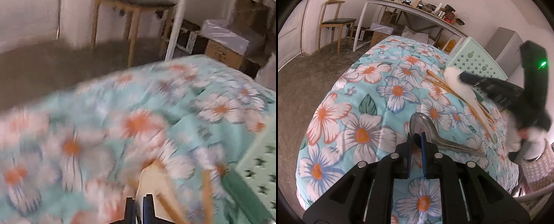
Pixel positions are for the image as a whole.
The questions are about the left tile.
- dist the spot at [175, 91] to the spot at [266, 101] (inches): 6
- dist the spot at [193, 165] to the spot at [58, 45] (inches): 62
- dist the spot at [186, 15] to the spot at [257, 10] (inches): 27
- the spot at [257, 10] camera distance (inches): 58
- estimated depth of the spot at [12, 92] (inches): 42
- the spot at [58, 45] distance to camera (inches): 61
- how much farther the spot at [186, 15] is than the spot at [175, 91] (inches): 66
